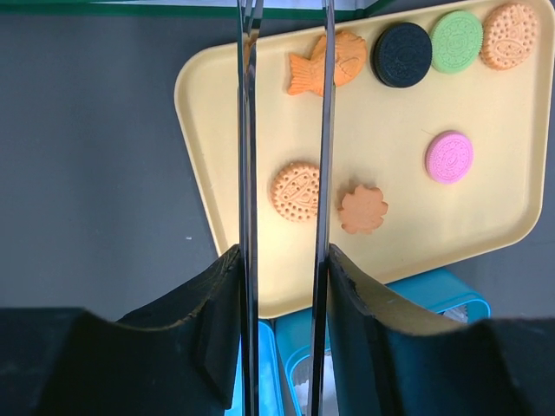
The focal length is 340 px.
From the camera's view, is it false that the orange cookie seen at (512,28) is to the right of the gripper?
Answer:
No
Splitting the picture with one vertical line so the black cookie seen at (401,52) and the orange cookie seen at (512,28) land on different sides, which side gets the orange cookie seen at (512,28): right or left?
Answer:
Right
